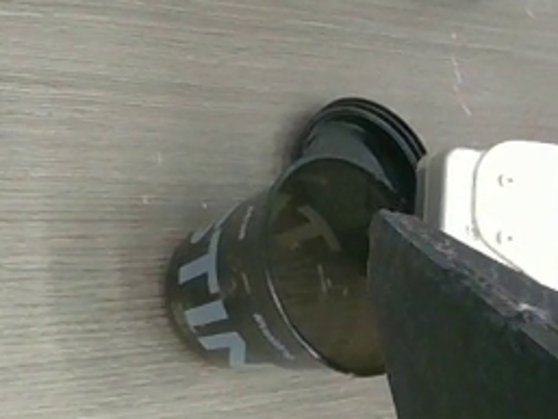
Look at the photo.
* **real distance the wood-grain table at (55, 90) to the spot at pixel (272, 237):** 5.2 in.
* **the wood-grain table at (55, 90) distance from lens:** 16.6 in.
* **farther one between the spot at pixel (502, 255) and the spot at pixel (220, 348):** The spot at pixel (220, 348).
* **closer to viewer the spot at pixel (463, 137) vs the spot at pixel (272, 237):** The spot at pixel (272, 237).
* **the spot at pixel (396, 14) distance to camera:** 23.5 in.
